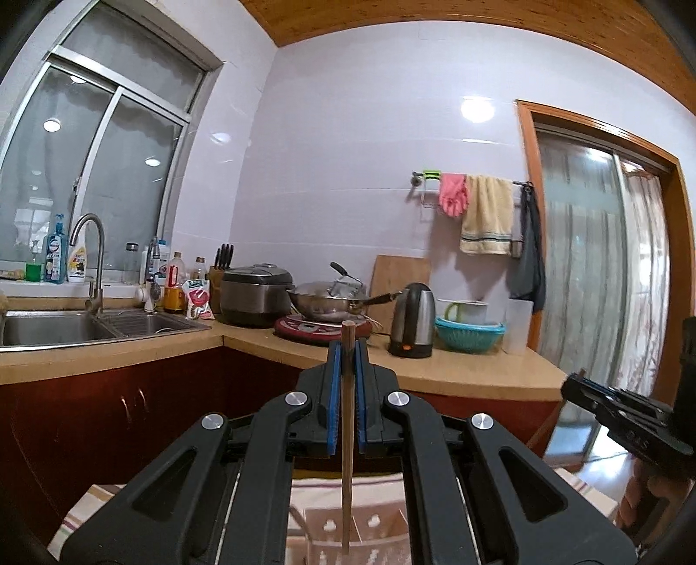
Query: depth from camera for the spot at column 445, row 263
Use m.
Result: Somewhere near 1.150 m.
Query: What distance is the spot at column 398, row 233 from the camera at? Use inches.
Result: That's 48.3 in.
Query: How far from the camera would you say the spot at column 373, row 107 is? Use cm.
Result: Somewhere near 128.7 cm.
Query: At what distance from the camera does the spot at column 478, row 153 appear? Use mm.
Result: It's 1105 mm away.
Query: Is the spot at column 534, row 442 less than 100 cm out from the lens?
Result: Yes
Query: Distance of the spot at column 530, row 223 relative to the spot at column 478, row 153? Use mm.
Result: Roughly 437 mm.
